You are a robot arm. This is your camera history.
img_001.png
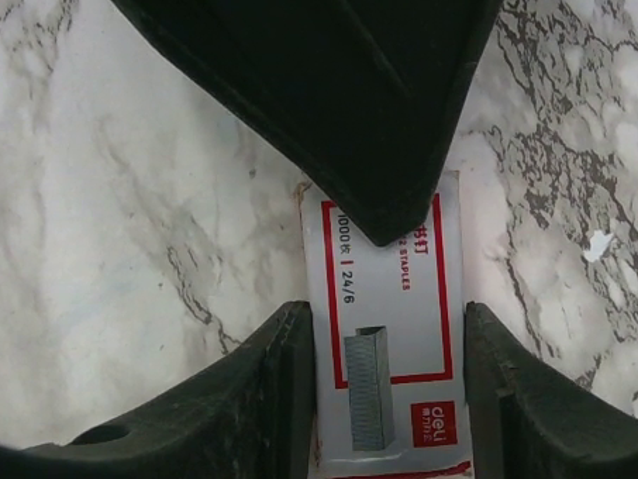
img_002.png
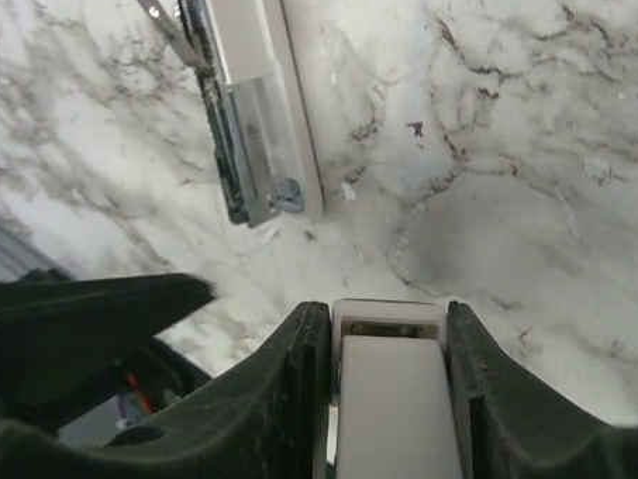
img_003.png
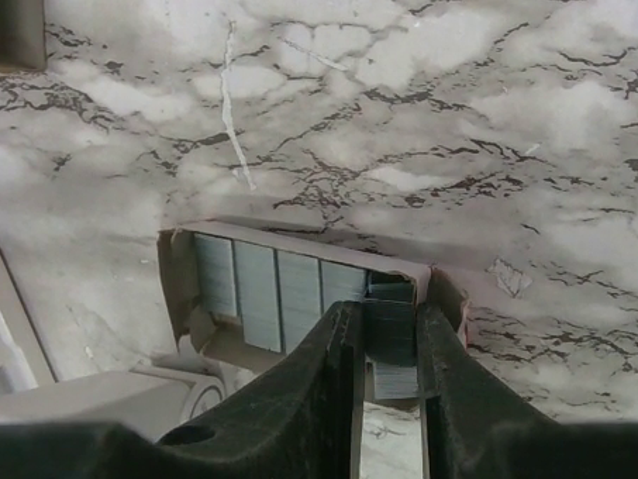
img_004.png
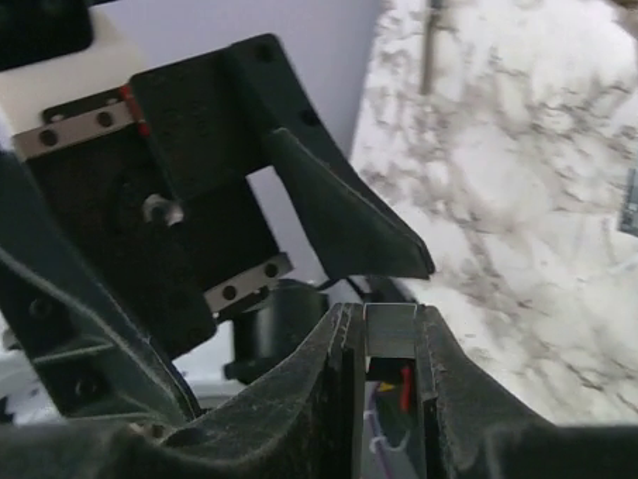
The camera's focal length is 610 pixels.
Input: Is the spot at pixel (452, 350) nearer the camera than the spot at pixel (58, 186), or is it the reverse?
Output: The spot at pixel (452, 350)
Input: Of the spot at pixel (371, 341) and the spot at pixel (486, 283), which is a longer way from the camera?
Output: The spot at pixel (486, 283)
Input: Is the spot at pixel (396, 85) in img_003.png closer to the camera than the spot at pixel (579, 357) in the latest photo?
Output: Yes
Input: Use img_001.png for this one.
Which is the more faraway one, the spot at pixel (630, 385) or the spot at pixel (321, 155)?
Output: The spot at pixel (630, 385)
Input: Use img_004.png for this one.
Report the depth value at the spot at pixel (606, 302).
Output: 311 millimetres
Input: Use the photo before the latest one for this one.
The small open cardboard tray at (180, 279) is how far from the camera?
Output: 180 millimetres
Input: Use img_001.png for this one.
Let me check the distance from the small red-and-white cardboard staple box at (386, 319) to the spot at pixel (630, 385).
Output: 69 millimetres
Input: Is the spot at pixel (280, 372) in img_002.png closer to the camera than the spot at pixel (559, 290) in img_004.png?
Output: Yes
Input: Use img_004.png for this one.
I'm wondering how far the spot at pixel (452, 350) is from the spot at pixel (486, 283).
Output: 331 millimetres
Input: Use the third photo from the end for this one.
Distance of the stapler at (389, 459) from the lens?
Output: 101 millimetres
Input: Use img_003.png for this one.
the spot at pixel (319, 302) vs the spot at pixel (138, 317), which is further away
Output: The spot at pixel (138, 317)
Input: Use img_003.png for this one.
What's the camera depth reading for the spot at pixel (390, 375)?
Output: 155 millimetres
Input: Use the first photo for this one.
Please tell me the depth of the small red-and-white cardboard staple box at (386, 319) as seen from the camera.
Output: 140 millimetres
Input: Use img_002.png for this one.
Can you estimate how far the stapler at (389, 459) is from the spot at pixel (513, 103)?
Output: 111 millimetres
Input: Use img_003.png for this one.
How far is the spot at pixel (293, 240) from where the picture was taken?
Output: 169 millimetres
